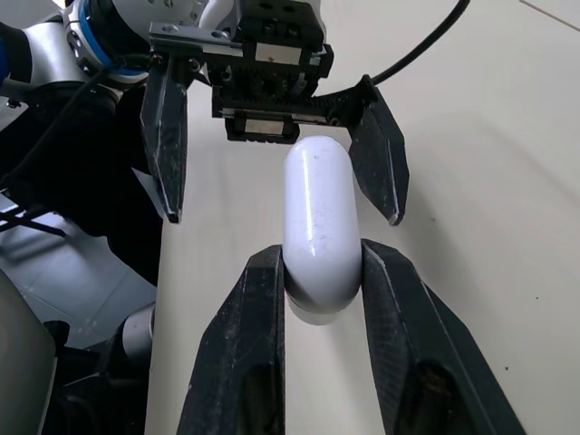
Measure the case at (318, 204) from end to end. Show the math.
Actual size: about 5.4 cm
Edges: (313, 136), (327, 322)
Apparent size = sqrt((327 - 313)^2 + (322 - 136)^2) = 187 px
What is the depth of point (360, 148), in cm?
15.7
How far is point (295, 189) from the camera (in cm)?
9.8
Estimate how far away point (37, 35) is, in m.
0.25
